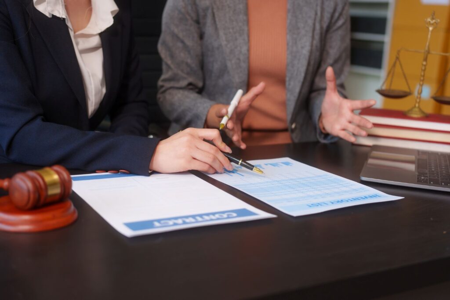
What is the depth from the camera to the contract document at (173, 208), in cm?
74.9
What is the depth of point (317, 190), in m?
0.873
